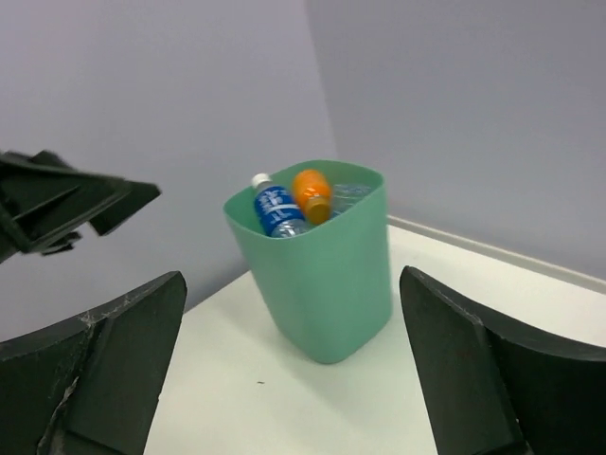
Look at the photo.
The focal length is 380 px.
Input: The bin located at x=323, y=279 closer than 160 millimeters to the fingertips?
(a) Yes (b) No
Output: (b)
